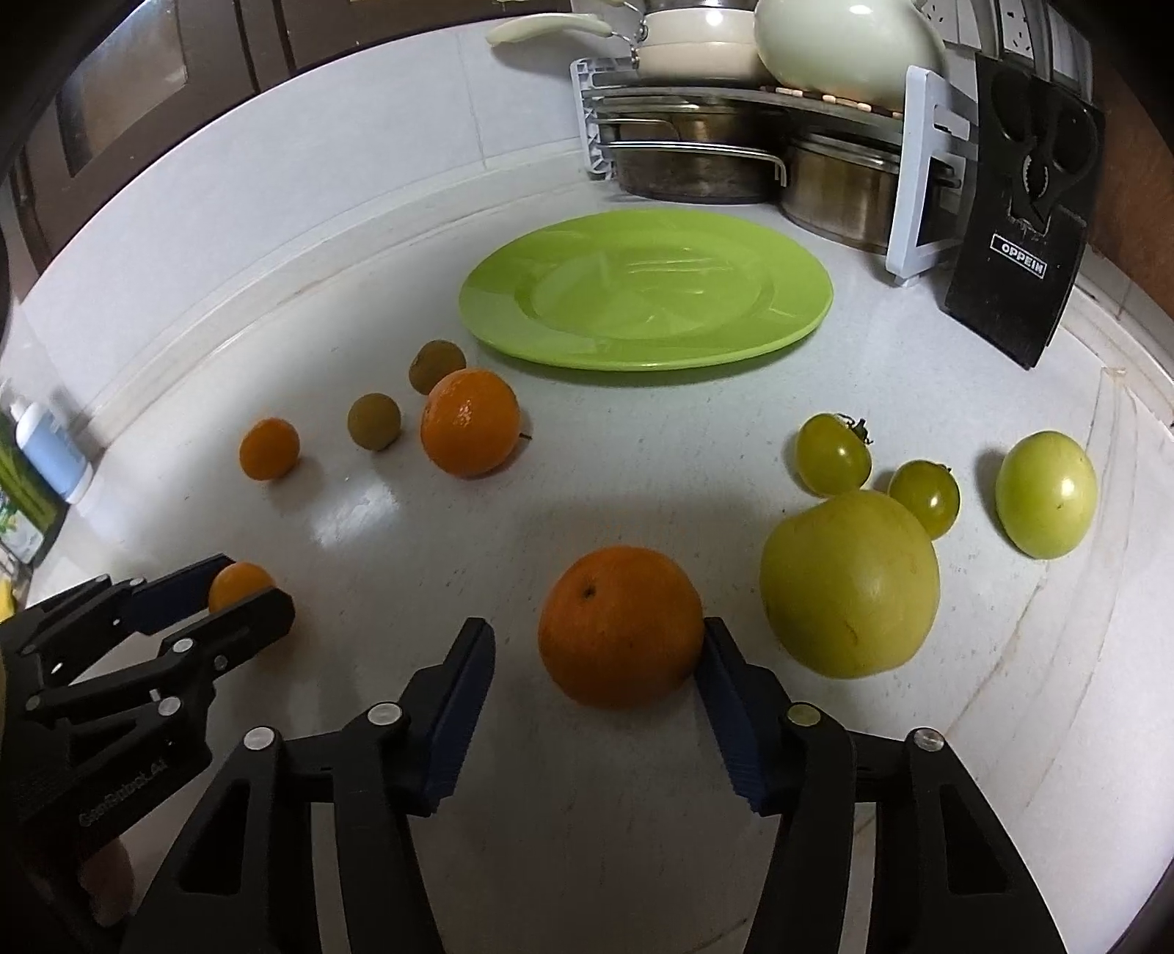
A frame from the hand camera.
Which way should I push the big pale yellow-green round fruit at x=850, y=584 to get it closer to the larger dimpled round orange at x=621, y=626: right or left, from the camera's view?
[A] right
[B] left

[B] left

Reading this photo left to right like a line of text, which comes first, the larger dimpled round orange at x=621, y=626 or the big pale yellow-green round fruit at x=850, y=584?
[A] the big pale yellow-green round fruit
[B] the larger dimpled round orange

[B] the larger dimpled round orange

